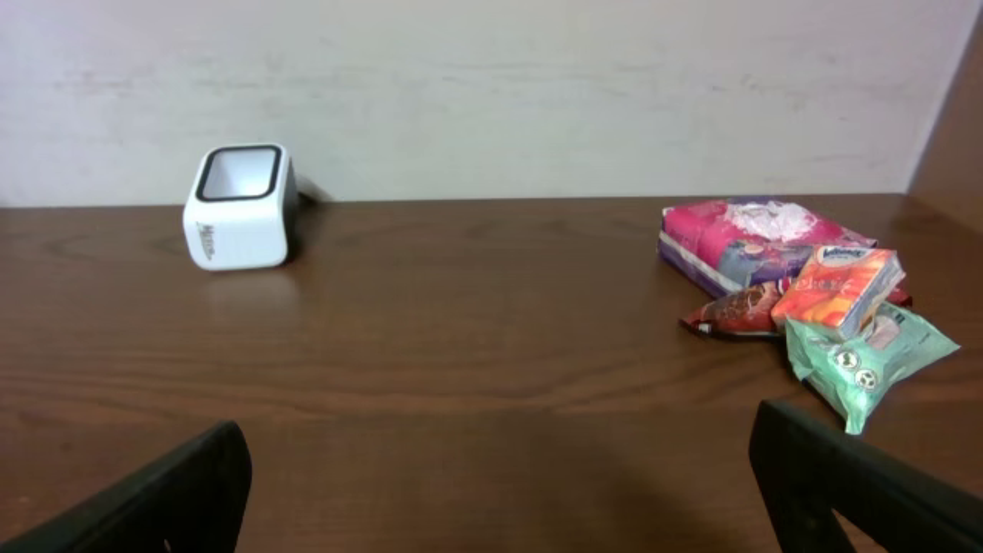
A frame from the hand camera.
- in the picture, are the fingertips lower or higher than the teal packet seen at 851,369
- lower
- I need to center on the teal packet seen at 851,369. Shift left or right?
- right
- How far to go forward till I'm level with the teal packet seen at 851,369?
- about 0.185 m
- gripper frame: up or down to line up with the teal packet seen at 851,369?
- down
